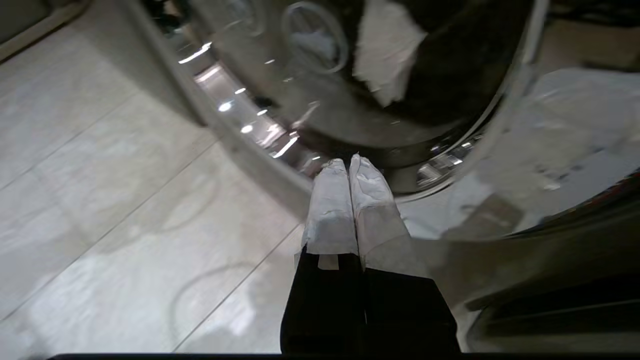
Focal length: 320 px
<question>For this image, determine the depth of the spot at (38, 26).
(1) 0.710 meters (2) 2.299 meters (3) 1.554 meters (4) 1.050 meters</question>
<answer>4</answer>
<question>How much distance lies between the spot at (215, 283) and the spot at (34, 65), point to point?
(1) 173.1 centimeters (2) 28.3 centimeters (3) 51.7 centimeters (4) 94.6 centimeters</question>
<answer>4</answer>
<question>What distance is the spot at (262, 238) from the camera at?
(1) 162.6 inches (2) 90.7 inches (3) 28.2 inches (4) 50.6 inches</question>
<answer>3</answer>
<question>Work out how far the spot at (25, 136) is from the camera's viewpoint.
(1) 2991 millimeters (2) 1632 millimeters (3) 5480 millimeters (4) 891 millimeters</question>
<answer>4</answer>
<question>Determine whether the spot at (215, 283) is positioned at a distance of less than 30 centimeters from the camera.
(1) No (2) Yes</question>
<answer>1</answer>
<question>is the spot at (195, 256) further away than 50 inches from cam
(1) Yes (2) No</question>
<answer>2</answer>
